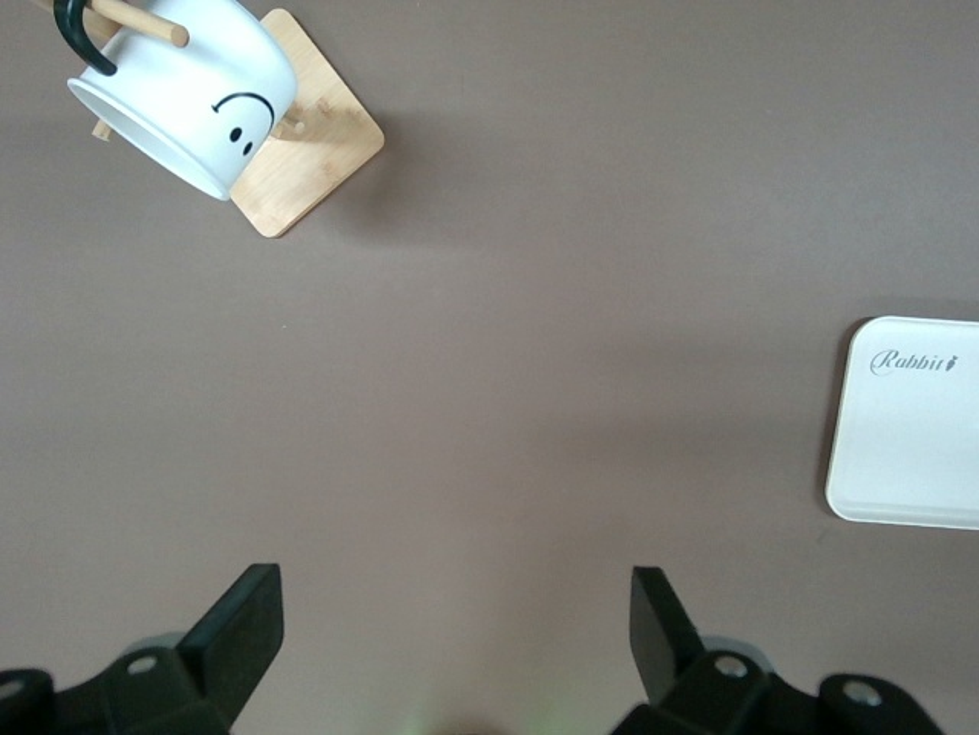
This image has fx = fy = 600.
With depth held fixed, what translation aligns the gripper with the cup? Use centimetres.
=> 14.6 cm left and 19.0 cm up, roughly.
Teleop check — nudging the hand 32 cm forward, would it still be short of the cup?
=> no
